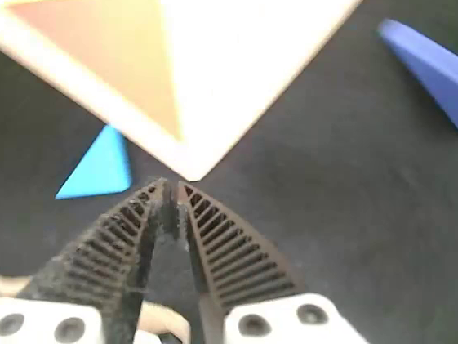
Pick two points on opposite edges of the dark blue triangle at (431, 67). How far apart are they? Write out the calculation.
Actual span: about 1.9 cm
Edges: (418, 79), (451, 52)
Apparent span = sqrt((451 - 418)^2 + (79 - 52)^2) = 43 px
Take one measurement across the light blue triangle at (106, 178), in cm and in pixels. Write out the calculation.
Actual span: about 2.5 cm
Edges: (80, 160), (124, 191)
Apparent span = sqrt((124 - 80)^2 + (191 - 160)^2) = 54 px
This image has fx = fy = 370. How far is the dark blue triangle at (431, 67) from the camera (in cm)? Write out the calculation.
Depth = focal length * actual span / apparent span = 370 * 1.9 / 43 = 16.3 cm
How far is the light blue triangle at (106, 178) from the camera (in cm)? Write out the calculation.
Depth = focal length * actual span / apparent span = 370 * 2.5 / 54 = 17.1 cm
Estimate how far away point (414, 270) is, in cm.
20.9
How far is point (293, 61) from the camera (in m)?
0.166
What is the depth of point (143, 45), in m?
0.162
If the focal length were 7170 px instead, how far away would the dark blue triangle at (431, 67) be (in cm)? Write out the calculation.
Depth = focal length * actual span / apparent span = 7170 * 1.9 / 43 = 316.8 cm
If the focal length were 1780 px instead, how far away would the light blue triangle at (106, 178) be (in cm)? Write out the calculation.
Depth = focal length * actual span / apparent span = 1780 * 2.5 / 54 = 82.4 cm
